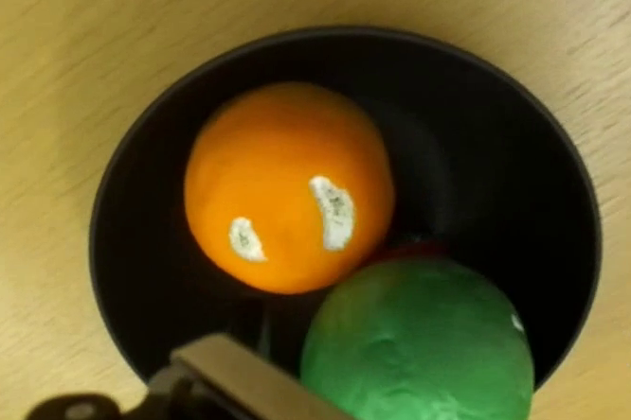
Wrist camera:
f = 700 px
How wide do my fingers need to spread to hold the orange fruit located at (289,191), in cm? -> Close to 7.0 centimetres.
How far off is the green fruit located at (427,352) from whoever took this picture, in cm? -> The green fruit located at (427,352) sits about 20.2 centimetres away.
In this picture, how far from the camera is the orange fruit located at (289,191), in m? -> The camera is 0.213 metres from the orange fruit located at (289,191).
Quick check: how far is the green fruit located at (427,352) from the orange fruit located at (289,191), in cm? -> I get 6.3 centimetres.
